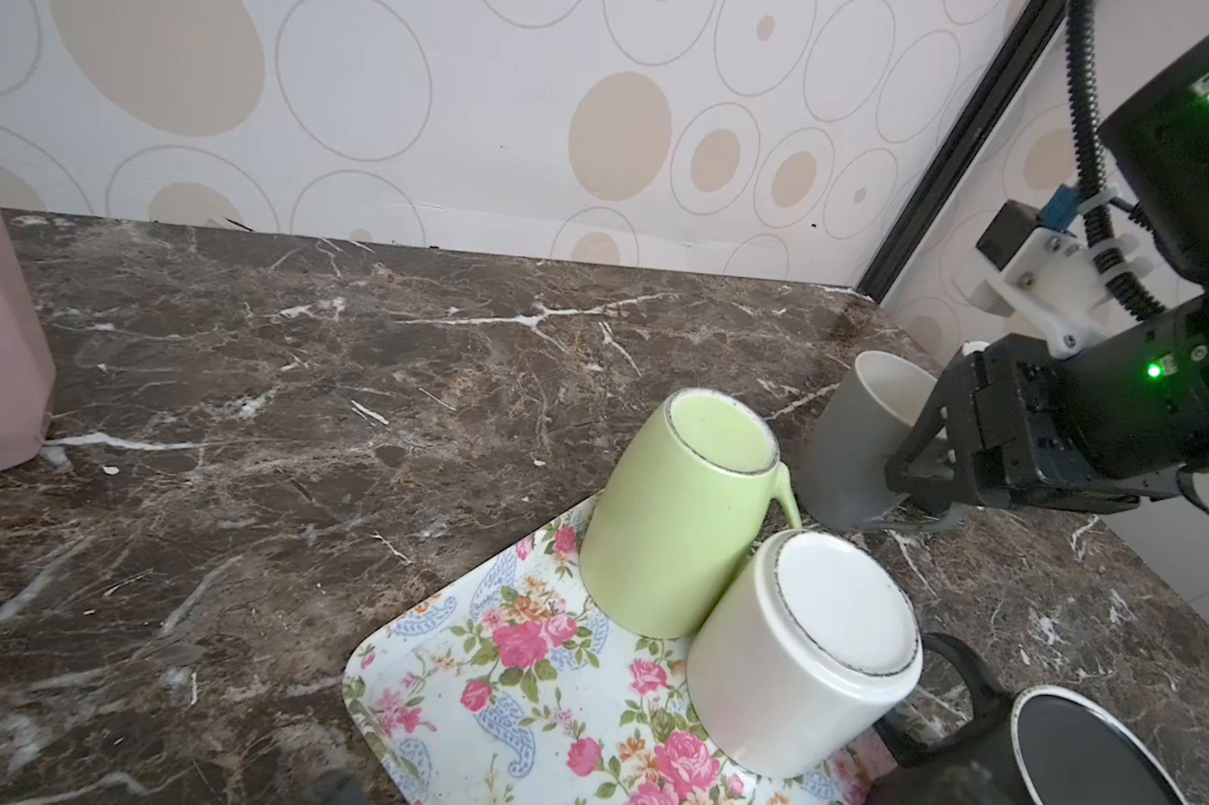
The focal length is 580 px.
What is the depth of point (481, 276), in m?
0.485
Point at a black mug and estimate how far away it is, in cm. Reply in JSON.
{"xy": [1065, 761], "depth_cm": 21.5}
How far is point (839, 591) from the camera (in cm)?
25.2
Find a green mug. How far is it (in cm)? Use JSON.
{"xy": [699, 476], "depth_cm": 24.3}
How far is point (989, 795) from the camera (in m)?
0.083
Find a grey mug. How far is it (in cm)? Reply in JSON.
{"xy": [842, 437], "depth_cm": 37.3}
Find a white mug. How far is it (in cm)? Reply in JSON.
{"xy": [802, 661], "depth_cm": 22.5}
